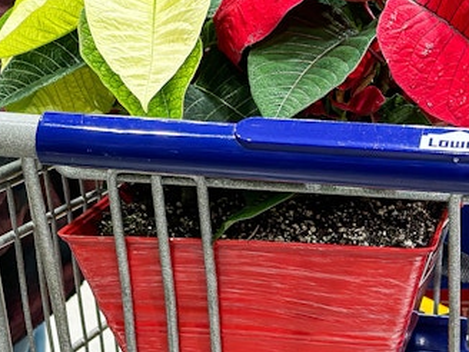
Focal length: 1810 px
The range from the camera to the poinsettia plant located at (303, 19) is 1.31 m.
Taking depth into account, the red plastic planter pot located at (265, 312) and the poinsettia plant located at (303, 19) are 0.21 m apart.
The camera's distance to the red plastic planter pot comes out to 1.30 m.
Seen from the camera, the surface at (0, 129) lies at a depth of 1.27 m.
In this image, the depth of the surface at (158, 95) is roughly 1.27 m.
